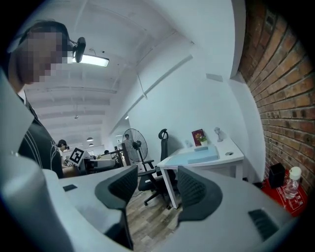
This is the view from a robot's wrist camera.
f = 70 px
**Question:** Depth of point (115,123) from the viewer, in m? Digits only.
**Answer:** 2.922

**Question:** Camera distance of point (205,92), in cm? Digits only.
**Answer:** 85.6

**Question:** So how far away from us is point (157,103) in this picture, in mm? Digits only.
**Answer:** 1439

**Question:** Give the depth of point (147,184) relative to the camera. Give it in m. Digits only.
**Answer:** 0.872

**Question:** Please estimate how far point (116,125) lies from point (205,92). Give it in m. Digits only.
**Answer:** 3.231

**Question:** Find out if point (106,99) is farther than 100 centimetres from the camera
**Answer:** yes

